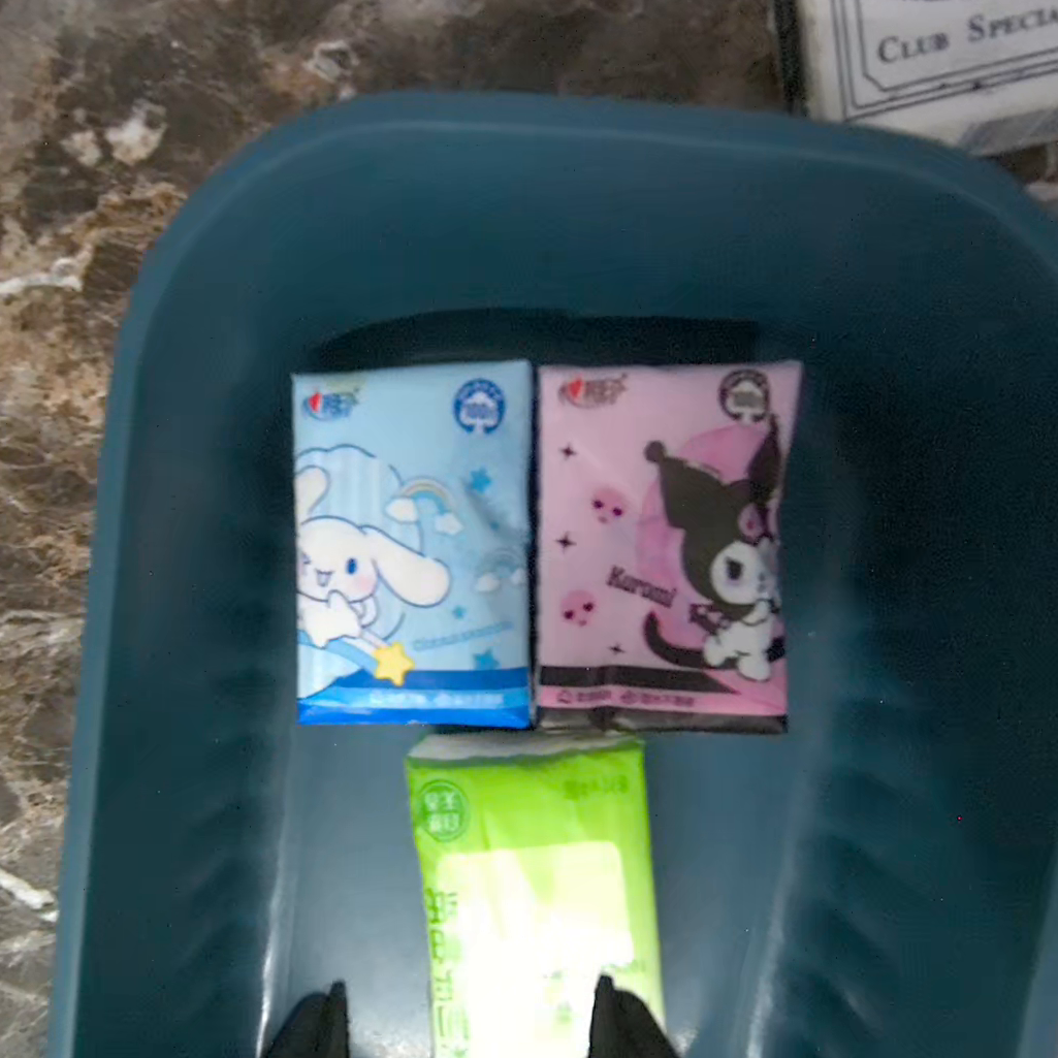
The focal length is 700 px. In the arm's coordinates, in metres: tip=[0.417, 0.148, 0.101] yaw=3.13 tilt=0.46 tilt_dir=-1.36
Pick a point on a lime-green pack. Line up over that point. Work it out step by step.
Lime-green pack: at (526, 804)
Where the gripper would land: (491, 867)
Error right in the picture ≈ 0.008 m
Error up in the picture ≈ 0.013 m
Picture right, in the arm's axes = (cos(yaw), sin(yaw)) = (cos(3.13), sin(3.13)) = (-1.000, 0.012)
Picture up, in the arm's axes = (-sin(yaw), cos(yaw)) = (-0.012, -1.000)
Move = error right × picture right + error up × picture up = 0.008 × (-1.000, 0.012) + 0.013 × (-0.012, -1.000) = (-0.008, -0.013) m
Target = tip + move = (0.417, 0.148) + (-0.008, -0.013) = (0.409, 0.135) m
Distance to move = √((-0.008)² + (-0.013)²) = 0.015 m
Lined up already (within 0.02 m)? 0.015 < 0.02, so yes
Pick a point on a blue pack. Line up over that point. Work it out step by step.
Blue pack: at (410, 439)
Where the gripper would land: (491, 867)
Error right in the picture ≈ -0.017 m
Error up in the picture ≈ 0.085 m
Picture right, in the arm's axes = (cos(yaw), sin(yaw)) = (cos(3.13), sin(3.13)) = (-1.000, 0.012)
Picture up, in the arm's axes = (-sin(yaw), cos(yaw)) = (-0.012, -1.000)
Move = error right × picture right + error up × picture up = -0.017 × (-1.000, 0.012) + 0.085 × (-0.012, -1.000) = (0.016, -0.085) m
Target = tip + move = (0.417, 0.148) + (0.016, -0.085) = (0.433, 0.063) m
Distance to move = √(0.016² + (-0.085)²) = 0.086 m
Lined up already (within 0.02 m)? 0.086 ≥ 0.02, so no
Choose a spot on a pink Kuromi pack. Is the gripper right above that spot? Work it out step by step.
Pink Kuromi pack: at (665, 447)
Where the gripper would land: (491, 867)
Error right in the picture ≈ 0.035 m
Error up in the picture ≈ 0.082 m
Picture right, in the arm's axes = (cos(yaw), sin(yaw)) = (cos(3.13), sin(3.13)) = (-1.000, 0.012)
Picture up, in the arm's axes = (-sin(yaw), cos(yaw)) = (-0.012, -1.000)
Move = error right × picture right + error up × picture up = 0.035 × (-1.000, 0.012) + 0.082 × (-0.012, -1.000) = (-0.036, -0.082) m
Target = tip + move = (0.417, 0.148) + (-0.036, -0.082) = (0.381, 0.066) m
Distance to move = √((-0.036)² + (-0.082)²) = 0.090 m
Lined up (within 0.02 m)? 0.090 ≥ 0.02, so no
